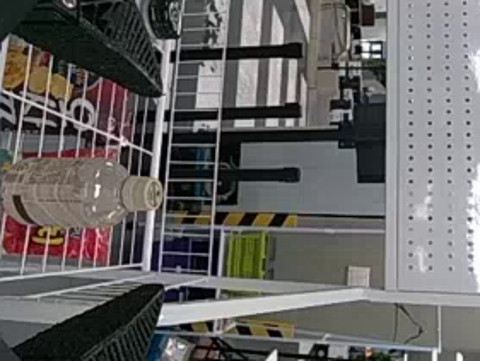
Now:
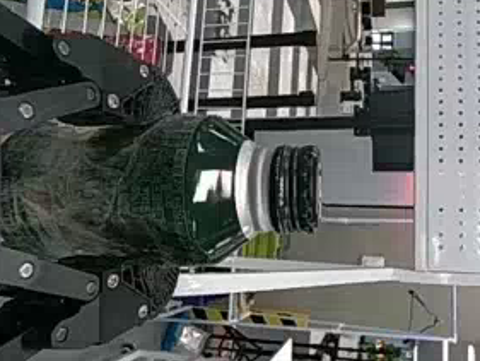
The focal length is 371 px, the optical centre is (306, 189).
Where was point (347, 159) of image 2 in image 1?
[333, 171]
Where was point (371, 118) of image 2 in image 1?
[355, 131]
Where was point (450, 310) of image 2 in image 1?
[435, 321]
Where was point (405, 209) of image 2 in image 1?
hidden
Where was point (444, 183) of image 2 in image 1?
[414, 204]
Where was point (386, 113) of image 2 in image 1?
[370, 126]
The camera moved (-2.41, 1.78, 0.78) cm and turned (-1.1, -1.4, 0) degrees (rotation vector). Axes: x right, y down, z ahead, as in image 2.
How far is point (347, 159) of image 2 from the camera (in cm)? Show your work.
Same point in image 1: (333, 171)
Lens distortion: small
With the camera's turn undone = (333, 171) rotated by (1.1, 1.4, 0) degrees = (342, 164)
Disparity in x = 342 - 347 = -5 px, too small to triangulate
Depth by eye ≈ 216.6 cm
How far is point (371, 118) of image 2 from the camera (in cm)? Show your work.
Same point in image 1: (355, 131)
Lens distortion: small
With the camera's turn undone = (355, 131) rotated by (1.1, 1.4, 0) degrees = (364, 123)
Disparity in x = 364 - 371 = -7 px, too small to triangulate
Depth by eye ≈ 141.4 cm
